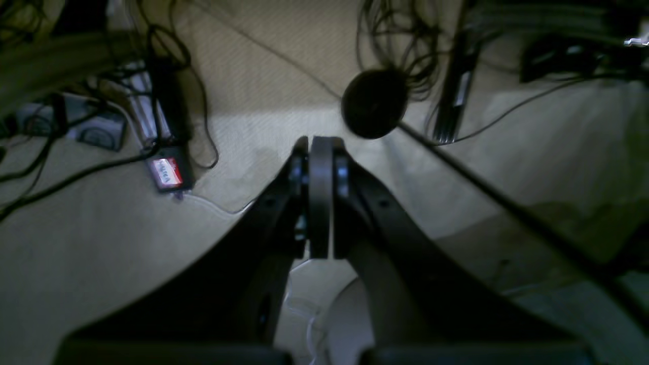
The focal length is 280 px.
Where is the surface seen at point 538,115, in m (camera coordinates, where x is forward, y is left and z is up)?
(0.405, -0.313, 0.098)

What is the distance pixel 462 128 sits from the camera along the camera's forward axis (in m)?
0.397

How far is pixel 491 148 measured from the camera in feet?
1.373

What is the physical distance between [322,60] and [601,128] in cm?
45.4

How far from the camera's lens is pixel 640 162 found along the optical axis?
46.9 centimetres

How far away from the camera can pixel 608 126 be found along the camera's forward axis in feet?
1.416

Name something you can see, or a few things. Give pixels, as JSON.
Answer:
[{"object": "red-labelled box", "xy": [168, 173]}]

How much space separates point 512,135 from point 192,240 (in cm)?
52.3

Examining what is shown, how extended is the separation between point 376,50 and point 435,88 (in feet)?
0.346

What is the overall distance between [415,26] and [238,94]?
0.769 feet

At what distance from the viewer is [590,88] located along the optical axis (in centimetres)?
39.6

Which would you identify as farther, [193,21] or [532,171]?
[532,171]

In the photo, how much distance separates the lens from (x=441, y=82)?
388mm

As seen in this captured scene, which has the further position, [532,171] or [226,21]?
[532,171]

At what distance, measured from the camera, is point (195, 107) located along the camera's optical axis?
33.2 cm

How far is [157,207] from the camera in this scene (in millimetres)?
410

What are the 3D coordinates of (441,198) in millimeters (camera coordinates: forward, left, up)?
(466, -195, -26)

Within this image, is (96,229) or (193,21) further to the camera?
(96,229)
